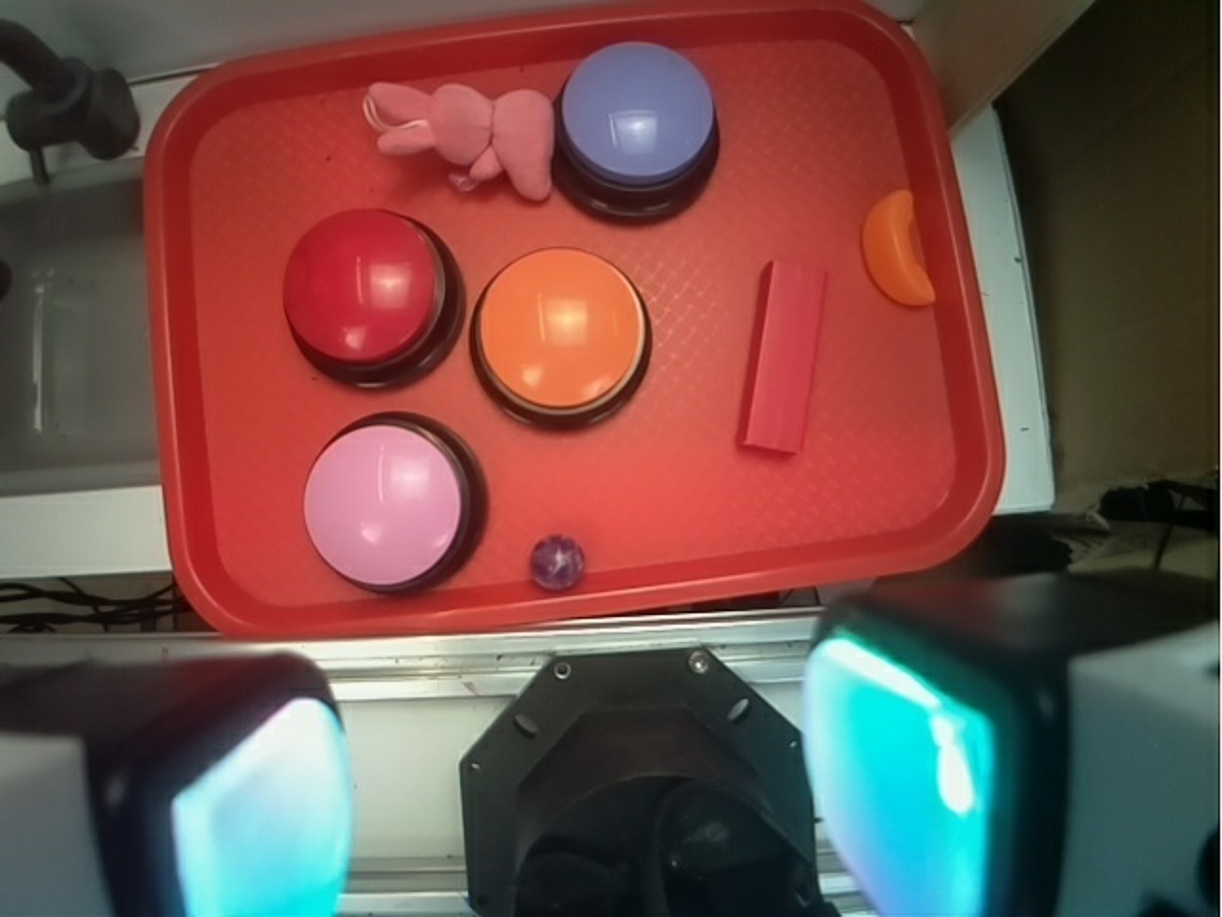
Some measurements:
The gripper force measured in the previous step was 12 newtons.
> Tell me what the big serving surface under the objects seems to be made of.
It seems to be made of textured plastic.
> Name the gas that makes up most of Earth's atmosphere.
Nitrogen makes up most of Earth's atmosphere.
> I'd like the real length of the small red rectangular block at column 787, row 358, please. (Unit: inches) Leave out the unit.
3.5
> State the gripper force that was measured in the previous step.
The gripper force measured was 12 newtons.
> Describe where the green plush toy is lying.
The plush toy is pink, not green.
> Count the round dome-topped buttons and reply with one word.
Four
